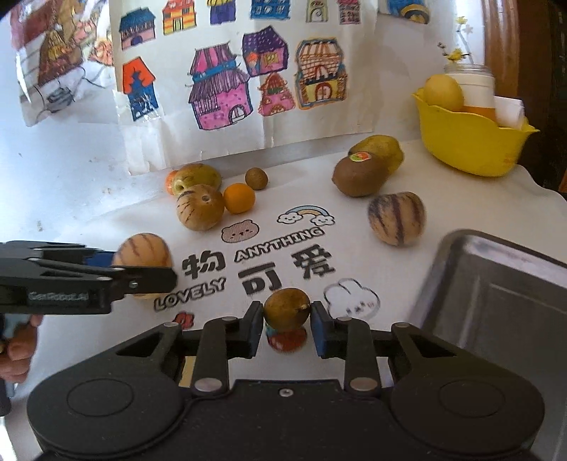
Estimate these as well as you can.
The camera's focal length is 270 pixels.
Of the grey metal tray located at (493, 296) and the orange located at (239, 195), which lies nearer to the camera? the grey metal tray
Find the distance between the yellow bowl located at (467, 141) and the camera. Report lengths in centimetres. about 26.8 cm
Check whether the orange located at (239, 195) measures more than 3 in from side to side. no
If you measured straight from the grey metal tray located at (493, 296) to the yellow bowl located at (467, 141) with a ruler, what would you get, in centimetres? about 21.7 cm
